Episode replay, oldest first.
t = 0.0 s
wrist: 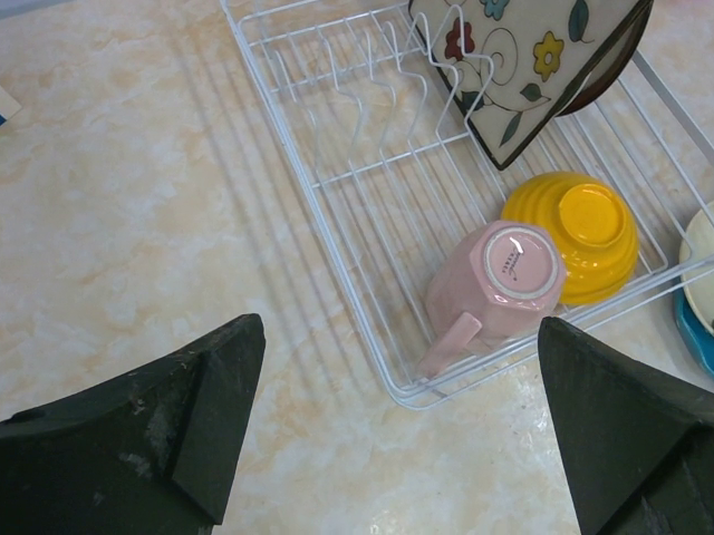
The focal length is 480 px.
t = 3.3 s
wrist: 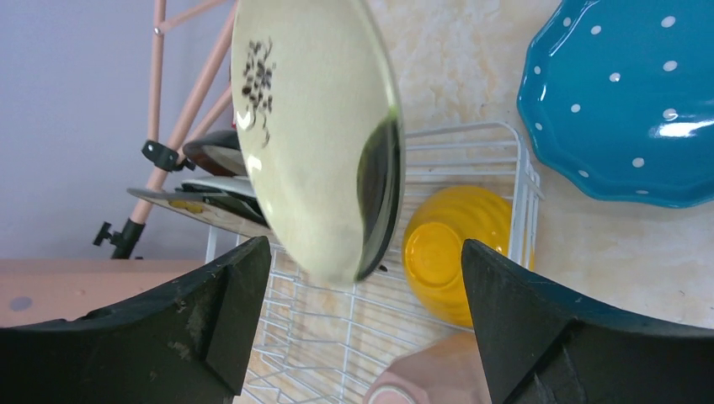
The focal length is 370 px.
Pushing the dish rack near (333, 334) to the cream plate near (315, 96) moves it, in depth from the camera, closer
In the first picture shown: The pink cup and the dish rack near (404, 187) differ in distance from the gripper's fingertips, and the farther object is the dish rack.
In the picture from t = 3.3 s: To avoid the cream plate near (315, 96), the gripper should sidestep right.
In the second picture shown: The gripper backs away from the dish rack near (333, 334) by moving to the right.
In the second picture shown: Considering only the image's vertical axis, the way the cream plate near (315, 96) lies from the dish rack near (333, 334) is up.
